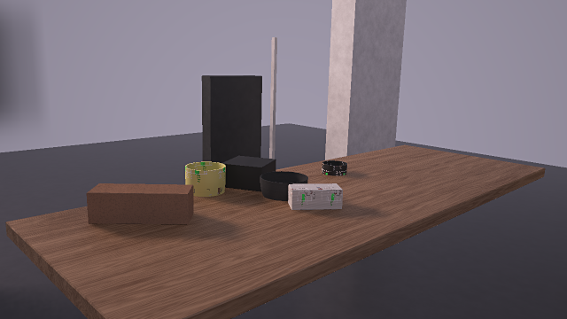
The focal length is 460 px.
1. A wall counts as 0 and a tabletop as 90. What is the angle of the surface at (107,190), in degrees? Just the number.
88
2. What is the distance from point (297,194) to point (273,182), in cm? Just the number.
8.1
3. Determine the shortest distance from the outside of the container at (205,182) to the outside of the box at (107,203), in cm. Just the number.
11.5
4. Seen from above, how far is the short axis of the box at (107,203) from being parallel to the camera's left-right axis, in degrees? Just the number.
87
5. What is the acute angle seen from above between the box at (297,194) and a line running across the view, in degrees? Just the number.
8
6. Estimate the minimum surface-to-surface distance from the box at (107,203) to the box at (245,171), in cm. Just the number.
20.1
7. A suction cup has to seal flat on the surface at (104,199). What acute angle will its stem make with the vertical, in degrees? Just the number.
90
